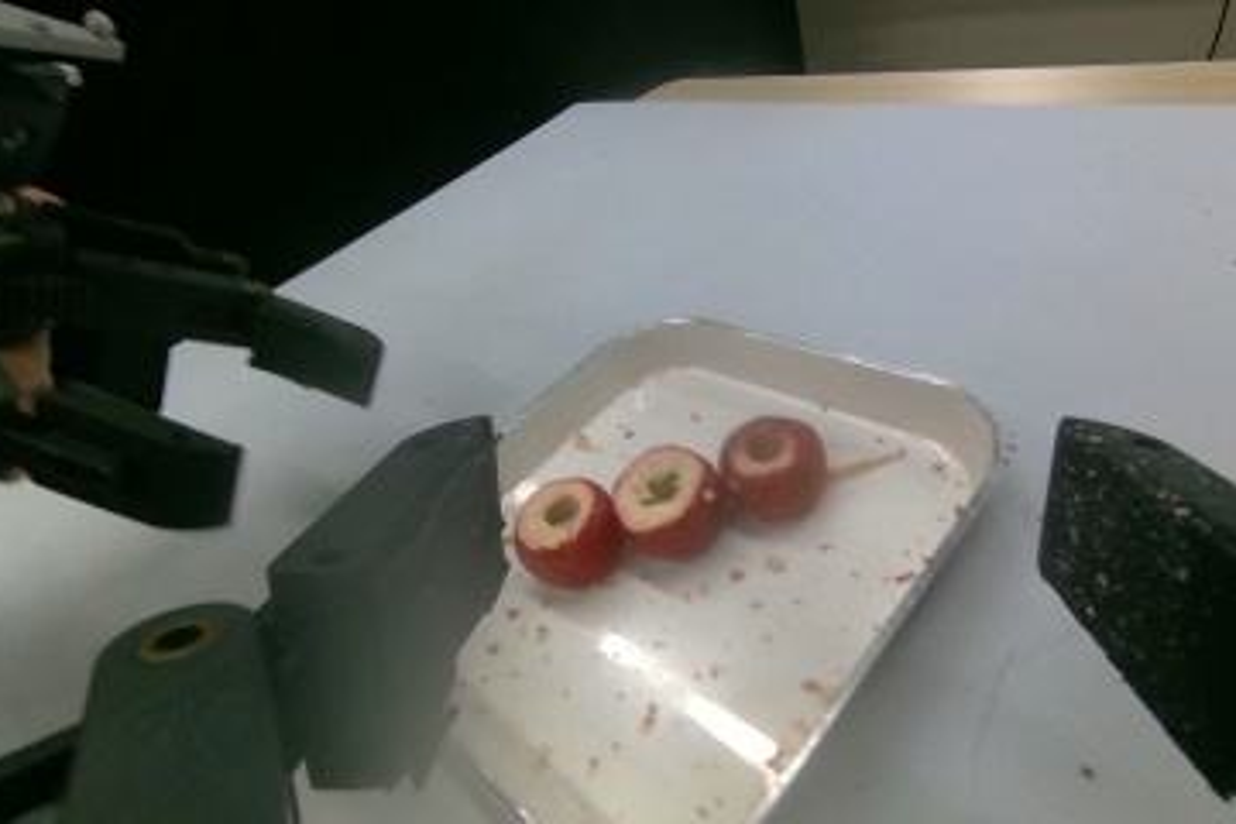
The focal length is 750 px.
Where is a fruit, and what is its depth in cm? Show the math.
Position in the image: (664, 489)
Edges: (621, 514), (720, 489)
Apparent size = sqrt((720 - 621)**2 + (514 - 489)**2) = 102 px
Real size ~ 2.8 cm
Depth = focal length * real size / apparent size = 750 * 2.8 / 102 = 20.6 cm
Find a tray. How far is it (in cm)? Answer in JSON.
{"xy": [657, 688], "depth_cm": 17.9}
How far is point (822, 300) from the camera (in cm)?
29.2
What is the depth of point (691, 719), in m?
0.17
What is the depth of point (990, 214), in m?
0.30
